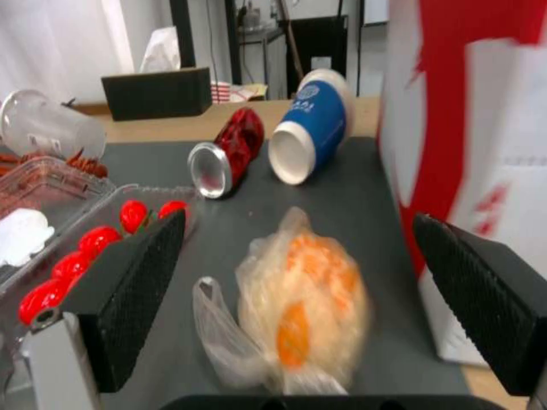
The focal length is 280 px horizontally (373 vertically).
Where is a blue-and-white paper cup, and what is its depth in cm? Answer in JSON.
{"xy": [311, 131], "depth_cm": 32.9}
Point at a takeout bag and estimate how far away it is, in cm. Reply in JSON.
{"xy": [485, 142], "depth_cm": 12.3}
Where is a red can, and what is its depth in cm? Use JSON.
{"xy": [228, 151], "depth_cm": 32.0}
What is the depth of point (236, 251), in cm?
26.0
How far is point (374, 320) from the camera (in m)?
0.190
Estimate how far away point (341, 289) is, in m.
0.144
